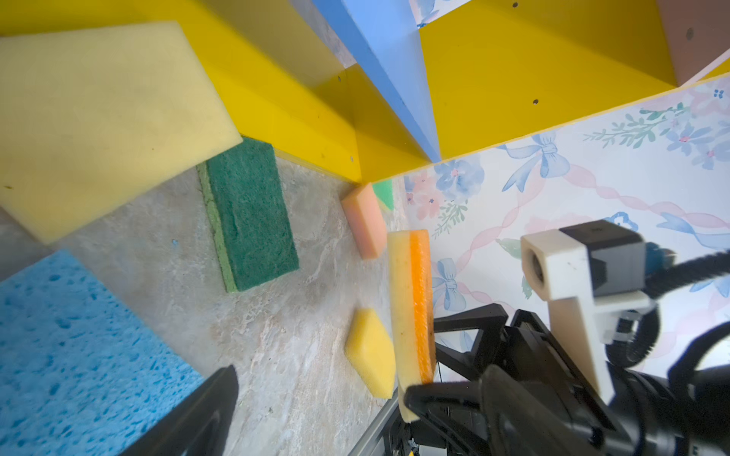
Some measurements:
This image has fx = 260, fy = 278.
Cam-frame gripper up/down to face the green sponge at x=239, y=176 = up
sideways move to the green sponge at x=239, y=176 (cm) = 9.4 to the left
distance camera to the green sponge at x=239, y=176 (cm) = 20.7
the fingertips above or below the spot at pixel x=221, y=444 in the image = above
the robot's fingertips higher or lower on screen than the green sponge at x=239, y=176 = lower
